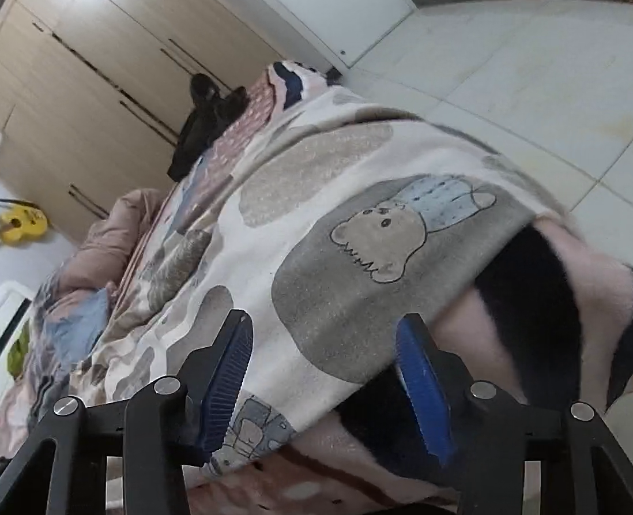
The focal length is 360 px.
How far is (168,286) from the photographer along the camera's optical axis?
12.92 inches

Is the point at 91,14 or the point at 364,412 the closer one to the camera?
the point at 364,412

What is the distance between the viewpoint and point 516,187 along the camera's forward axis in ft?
0.451

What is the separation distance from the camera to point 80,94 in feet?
5.874

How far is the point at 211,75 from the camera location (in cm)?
191.8

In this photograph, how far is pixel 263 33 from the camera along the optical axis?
182.7 centimetres

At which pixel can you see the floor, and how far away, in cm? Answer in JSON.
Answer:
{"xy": [587, 96], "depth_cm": 67.2}

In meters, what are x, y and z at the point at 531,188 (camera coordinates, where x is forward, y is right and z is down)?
(0.141, 0.100, -0.030)

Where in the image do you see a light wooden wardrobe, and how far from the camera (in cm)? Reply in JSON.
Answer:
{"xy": [97, 67], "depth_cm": 172.6}

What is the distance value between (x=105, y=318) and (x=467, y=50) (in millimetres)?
1722

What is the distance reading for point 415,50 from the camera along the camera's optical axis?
1.729 metres

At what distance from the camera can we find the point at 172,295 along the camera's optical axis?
331mm

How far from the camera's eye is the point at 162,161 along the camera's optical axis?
2.170 m

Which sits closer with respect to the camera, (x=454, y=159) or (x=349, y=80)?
(x=454, y=159)

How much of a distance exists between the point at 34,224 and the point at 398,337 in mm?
2939

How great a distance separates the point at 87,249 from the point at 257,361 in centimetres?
131.4

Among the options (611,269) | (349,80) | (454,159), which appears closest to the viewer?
(611,269)

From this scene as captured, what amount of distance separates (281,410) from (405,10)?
303.6cm

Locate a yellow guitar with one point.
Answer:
[7, 229]

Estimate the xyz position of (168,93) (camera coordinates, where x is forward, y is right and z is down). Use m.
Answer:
(1.929, -0.942, -1.013)
